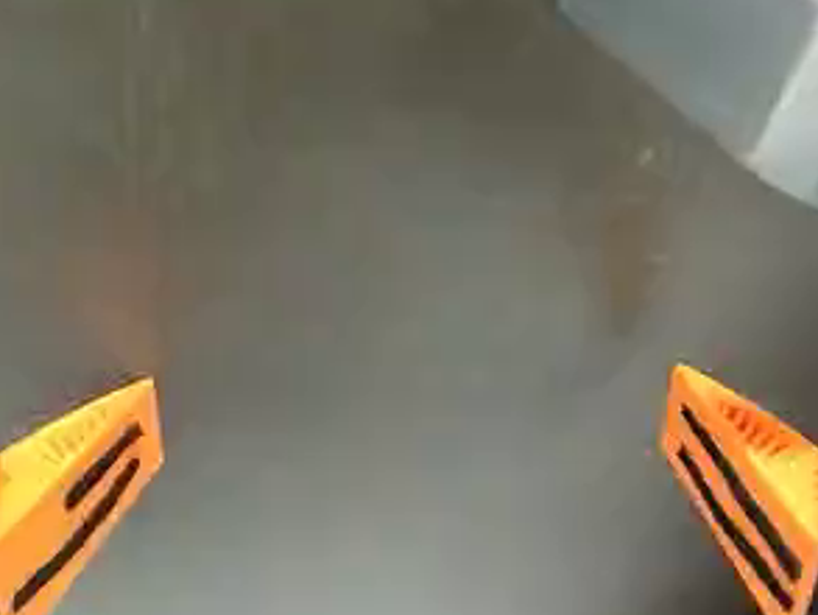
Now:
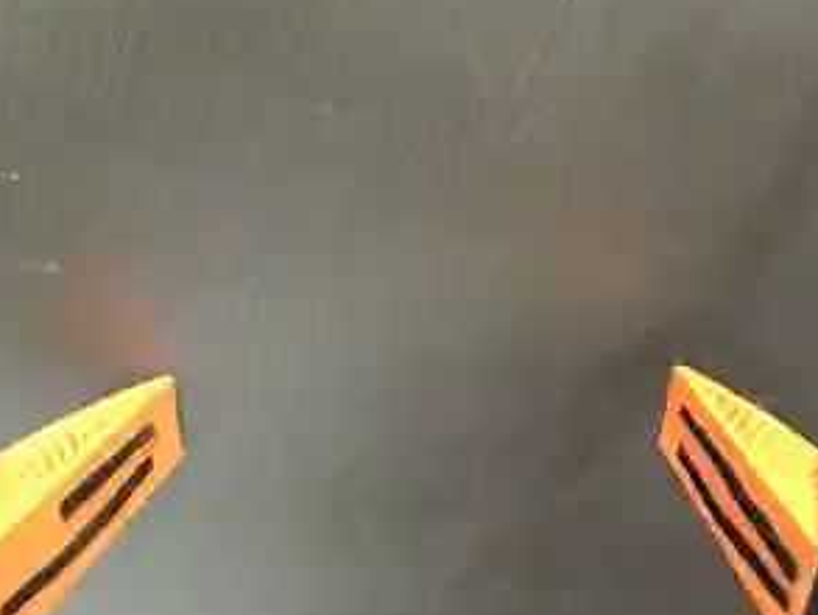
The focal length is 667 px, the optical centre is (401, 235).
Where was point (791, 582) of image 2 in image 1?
on the gripper
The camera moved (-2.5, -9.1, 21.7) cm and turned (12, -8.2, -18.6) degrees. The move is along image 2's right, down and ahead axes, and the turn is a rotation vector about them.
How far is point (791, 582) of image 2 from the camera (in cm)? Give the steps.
Same point in image 1: it moves with the camera, so can't triangulate
Estimated depth ≈ 12.4 cm
